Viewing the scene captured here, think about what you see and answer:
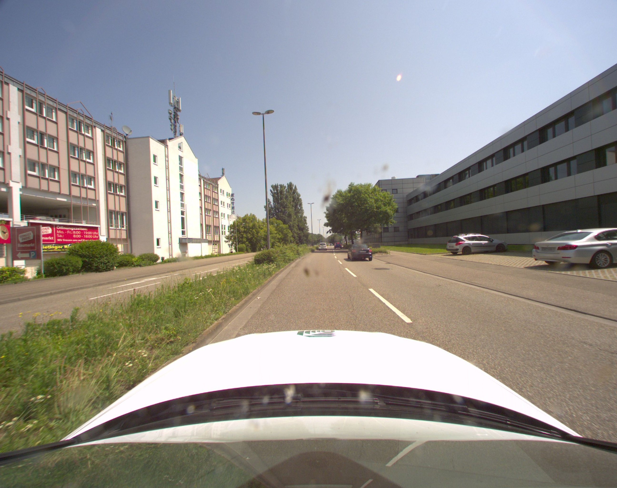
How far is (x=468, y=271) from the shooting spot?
10.2 metres

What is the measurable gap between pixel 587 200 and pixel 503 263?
11069 millimetres

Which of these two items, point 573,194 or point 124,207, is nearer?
point 573,194

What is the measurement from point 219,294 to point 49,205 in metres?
32.7

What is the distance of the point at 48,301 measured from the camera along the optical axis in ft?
28.2

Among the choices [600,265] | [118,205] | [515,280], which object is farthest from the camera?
[118,205]

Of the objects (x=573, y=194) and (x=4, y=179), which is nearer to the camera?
(x=573, y=194)

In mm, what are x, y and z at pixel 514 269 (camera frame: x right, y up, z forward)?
(8567, -1144, 9808)

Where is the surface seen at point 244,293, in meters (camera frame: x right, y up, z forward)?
(-1.87, -1.39, 6.32)

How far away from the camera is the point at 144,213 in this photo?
30.4m

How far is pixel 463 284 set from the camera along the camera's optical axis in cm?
787

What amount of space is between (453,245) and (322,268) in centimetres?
1115

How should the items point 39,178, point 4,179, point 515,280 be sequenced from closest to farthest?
point 515,280
point 4,179
point 39,178

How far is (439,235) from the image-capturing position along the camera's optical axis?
38.6m

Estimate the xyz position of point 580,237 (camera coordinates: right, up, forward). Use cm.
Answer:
(1048, 21, 903)

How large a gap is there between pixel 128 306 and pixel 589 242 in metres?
14.6

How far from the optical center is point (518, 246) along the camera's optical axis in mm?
19212

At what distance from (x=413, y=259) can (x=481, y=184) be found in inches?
685

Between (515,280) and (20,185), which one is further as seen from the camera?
(20,185)

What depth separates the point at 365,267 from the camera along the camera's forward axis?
13917 mm

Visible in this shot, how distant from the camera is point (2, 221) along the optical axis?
1145cm

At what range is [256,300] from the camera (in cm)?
619

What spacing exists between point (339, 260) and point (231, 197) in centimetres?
5146
